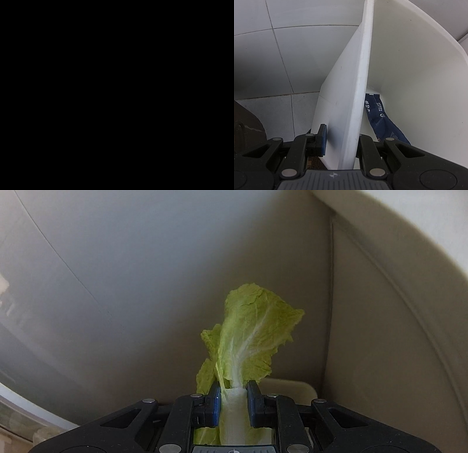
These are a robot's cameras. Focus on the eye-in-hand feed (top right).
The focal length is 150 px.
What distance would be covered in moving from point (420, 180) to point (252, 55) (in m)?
0.253

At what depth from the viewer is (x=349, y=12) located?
0.161m

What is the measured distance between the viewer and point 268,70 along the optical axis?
0.788 feet

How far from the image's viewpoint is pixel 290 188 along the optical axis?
4.8 cm

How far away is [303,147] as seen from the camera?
7.7cm

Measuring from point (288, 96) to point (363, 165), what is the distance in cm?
36.3

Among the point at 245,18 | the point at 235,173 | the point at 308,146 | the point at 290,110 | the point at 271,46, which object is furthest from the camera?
the point at 290,110

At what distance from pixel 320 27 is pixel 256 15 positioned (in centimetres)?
8.6

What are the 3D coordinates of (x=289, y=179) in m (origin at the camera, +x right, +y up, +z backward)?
(-0.026, -0.039, -0.053)

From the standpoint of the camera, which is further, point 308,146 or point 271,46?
point 271,46

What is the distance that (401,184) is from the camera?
53 millimetres

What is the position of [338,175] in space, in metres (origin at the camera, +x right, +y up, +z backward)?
(-0.005, -0.038, -0.061)

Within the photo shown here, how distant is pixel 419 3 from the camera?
15.6 cm

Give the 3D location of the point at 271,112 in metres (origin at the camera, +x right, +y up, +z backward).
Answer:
(-0.222, -0.052, -0.369)

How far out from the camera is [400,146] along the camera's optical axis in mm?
87

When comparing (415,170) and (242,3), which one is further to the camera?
(242,3)

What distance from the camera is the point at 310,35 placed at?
18.8 cm

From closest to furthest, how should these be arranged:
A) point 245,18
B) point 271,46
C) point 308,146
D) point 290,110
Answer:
point 308,146, point 245,18, point 271,46, point 290,110

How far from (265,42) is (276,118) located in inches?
10.26

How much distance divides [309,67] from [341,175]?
0.236m

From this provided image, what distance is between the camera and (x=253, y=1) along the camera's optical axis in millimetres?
104

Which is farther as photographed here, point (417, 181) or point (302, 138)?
point (302, 138)

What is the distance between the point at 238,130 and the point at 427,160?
0.227 meters
